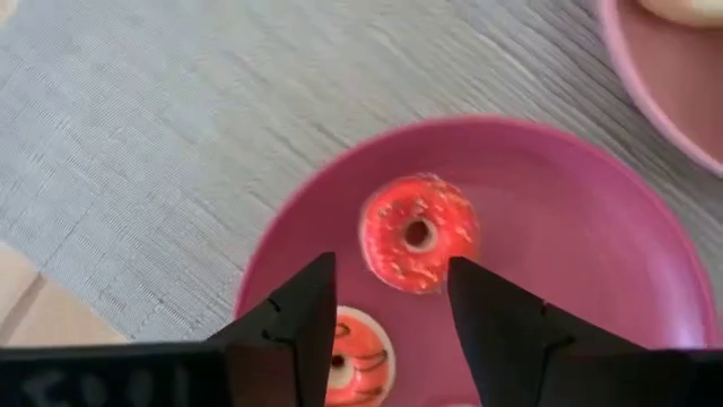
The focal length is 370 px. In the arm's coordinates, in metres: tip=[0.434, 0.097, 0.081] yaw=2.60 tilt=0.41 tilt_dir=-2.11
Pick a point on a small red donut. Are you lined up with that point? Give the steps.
Small red donut: pixel (418, 231)
Where the gripper would land: (387, 256)
Gap right in the image ≈ 0.014 m
Gap up in the image ≈ 0.012 m
Image right, in the arm's axes = (cos(yaw), sin(yaw)) = (cos(2.60), sin(2.60)) = (-0.857, 0.516)
Image up, in the arm's axes = (-sin(yaw), cos(yaw)) = (-0.516, -0.857)
Move = gap right * image right + gap up * image up = 0.014 * (-0.857, 0.516) + 0.012 * (-0.516, -0.857) = (-0.018, -0.003) m
Goal = tip + move = (0.434, 0.097) + (-0.018, -0.003) = (0.416, 0.094) m
Length of the move = sqrt((-0.018)^2 + (-0.003)^2) = 0.018 m
Lined up (within 0.02 m)? 0.018 < 0.02, so yes
